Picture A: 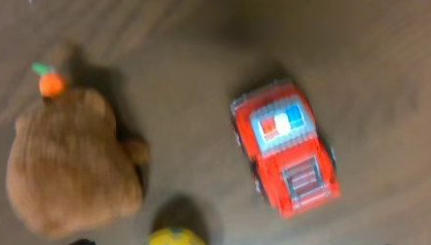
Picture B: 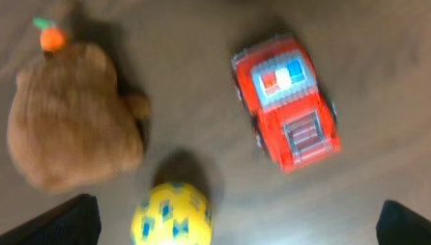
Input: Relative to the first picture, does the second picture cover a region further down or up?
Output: down
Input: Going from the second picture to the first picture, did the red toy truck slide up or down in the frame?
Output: down
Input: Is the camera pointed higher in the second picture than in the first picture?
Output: no
